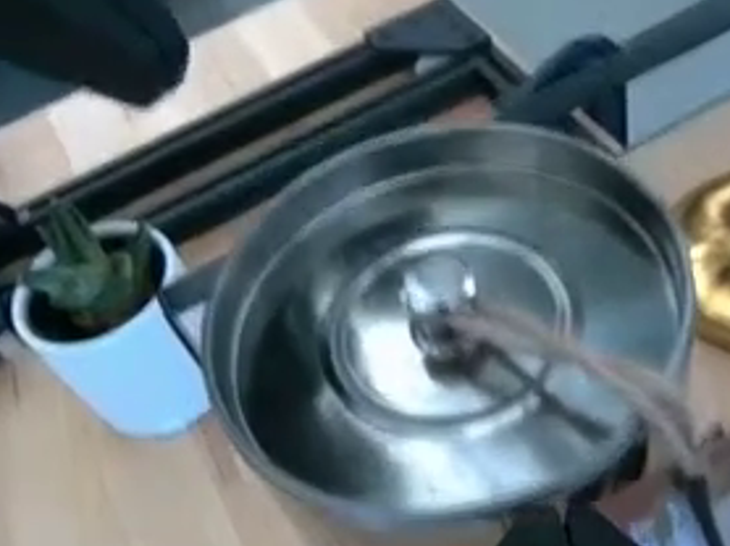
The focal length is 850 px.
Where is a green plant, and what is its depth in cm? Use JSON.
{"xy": [90, 284], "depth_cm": 37.0}
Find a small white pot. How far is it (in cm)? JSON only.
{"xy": [132, 371], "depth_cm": 37.6}
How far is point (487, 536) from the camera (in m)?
0.12
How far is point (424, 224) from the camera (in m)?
0.14
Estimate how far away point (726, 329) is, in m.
0.22
